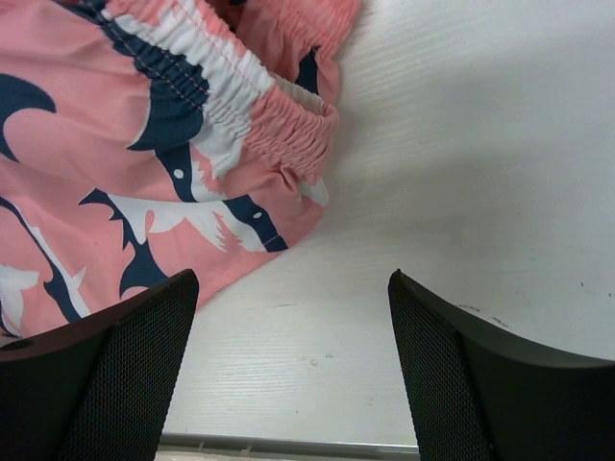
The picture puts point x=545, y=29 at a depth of 14.5cm.
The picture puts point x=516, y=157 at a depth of 17.2cm.
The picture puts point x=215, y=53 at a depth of 13.5cm.
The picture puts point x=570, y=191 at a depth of 17.4cm.
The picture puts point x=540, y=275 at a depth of 19.9cm.
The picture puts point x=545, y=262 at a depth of 19.5cm.
